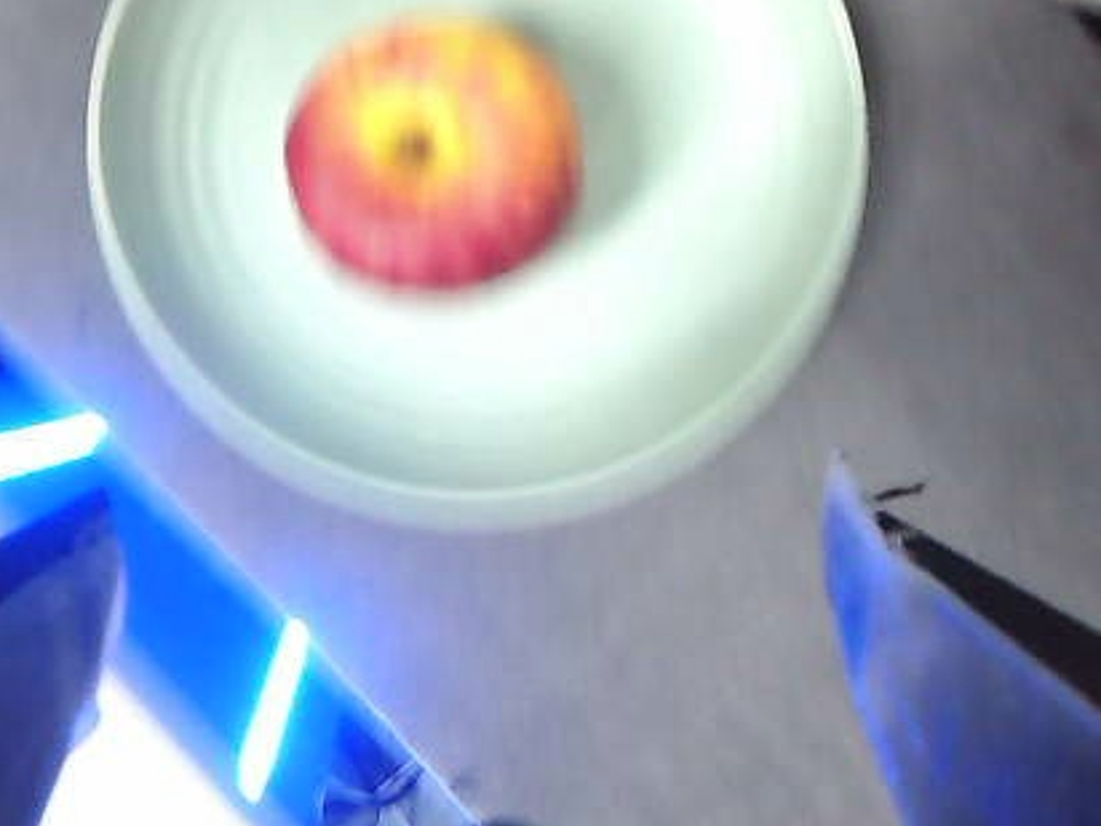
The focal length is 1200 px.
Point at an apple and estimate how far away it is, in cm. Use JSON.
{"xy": [434, 134], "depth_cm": 26.8}
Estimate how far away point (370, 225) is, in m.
0.273
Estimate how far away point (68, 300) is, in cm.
34.3
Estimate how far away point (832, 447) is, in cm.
33.8
